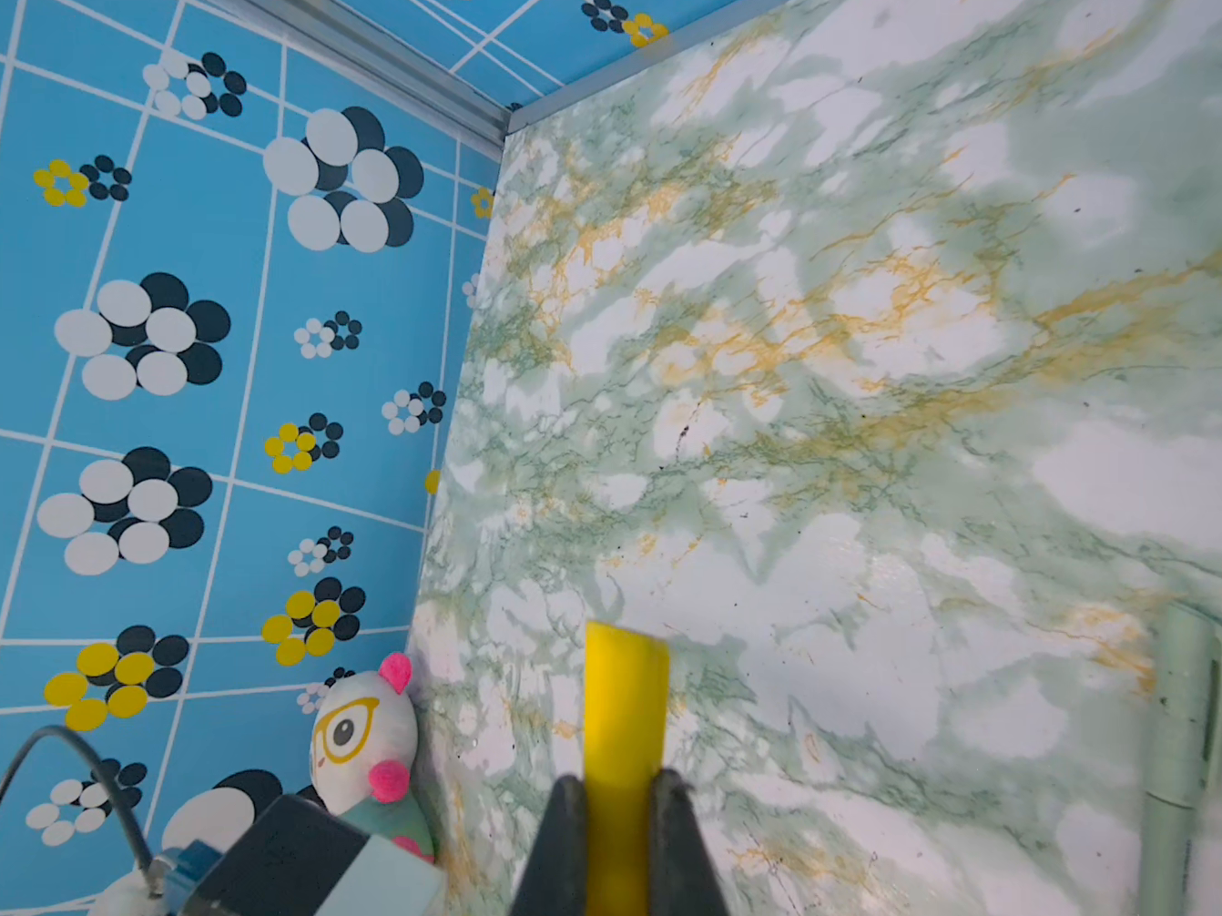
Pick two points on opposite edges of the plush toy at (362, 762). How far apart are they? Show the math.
True span ≈ 9.1 cm
Opposite edges: (311, 769), (414, 756)
Span in the image = √((414 - 311)² + (769 - 756)²) = 104 px
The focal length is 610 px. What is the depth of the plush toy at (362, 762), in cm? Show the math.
Distance from the camera = focal length · true span / span in the image = 610 · 9.1 / 104 = 53.4 cm
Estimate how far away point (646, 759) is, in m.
0.09
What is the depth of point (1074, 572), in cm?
22.6
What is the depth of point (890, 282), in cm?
29.5
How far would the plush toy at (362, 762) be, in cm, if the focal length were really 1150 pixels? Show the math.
Distance from the camera = focal length · true span / span in the image = 1150 · 9.1 / 104 = 100.6 cm
